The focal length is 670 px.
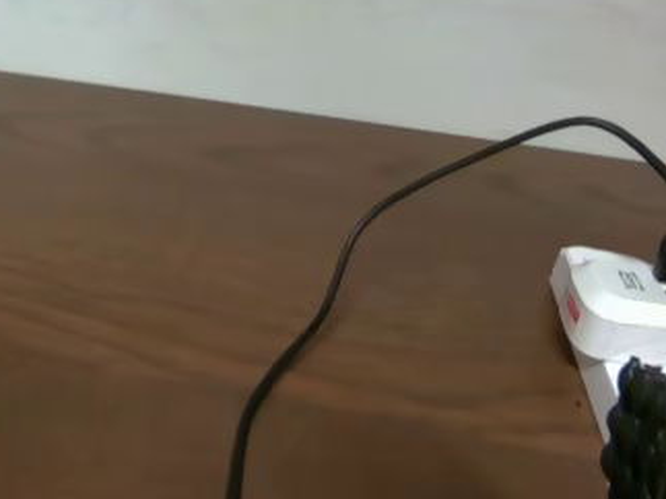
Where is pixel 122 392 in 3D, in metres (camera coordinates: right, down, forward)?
(-0.101, 0.069, 0.316)

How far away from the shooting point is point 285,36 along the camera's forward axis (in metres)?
0.580

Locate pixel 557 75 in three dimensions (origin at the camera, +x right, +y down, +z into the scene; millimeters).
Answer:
(190, -149, 583)

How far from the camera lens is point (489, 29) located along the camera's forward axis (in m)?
0.565

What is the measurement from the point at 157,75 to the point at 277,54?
0.117 meters

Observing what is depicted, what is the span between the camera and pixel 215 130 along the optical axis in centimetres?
56.2

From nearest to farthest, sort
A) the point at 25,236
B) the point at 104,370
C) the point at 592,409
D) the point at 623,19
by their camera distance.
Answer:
the point at 104,370 → the point at 592,409 → the point at 25,236 → the point at 623,19

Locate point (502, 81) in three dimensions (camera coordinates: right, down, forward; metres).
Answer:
(0.145, -0.147, 0.590)

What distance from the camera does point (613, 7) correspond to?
1.800 ft

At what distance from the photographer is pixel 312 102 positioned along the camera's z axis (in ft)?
2.011

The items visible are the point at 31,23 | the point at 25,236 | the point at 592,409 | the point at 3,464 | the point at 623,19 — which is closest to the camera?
the point at 3,464

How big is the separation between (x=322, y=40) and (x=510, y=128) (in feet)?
0.612

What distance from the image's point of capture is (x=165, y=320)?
361 mm

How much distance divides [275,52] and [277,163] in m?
0.124

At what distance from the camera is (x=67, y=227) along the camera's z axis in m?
0.420

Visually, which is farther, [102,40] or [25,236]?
[102,40]

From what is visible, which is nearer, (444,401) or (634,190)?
(444,401)

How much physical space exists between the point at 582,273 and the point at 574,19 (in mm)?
292

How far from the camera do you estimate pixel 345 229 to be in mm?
460

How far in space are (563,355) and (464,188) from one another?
182mm

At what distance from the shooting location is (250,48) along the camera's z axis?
588 millimetres

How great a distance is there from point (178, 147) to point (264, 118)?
0.100 m

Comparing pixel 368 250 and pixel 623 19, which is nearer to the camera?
pixel 368 250
